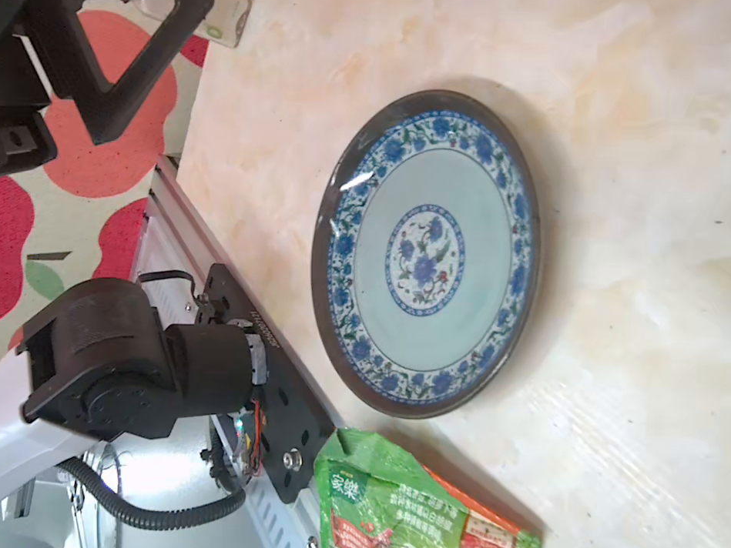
- Which sits in front relative to the camera, pixel (20, 278) or pixel (437, 16)?
- pixel (437, 16)
- Find the real distance, not the image one, between pixel (536, 309) and pixel (716, 362). Use metres. A rough figure will do.
- 0.07 m
- How far away does pixel (584, 29) sit from the point where this was shot? Use metres. A rough figure will do.
- 0.22 m
- Judge whether pixel (534, 222) lies more than 0.3 m away from the camera. True or false?
- false
- Range to pixel (716, 362)? Use metres. A rough figure will do.
- 0.18 m
- depth of pixel (464, 333)
Use metres. A rough figure will do.
- 0.25 m
- Let me know the depth of pixel (536, 309). Use metres. A rough figure will do.
- 0.23 m
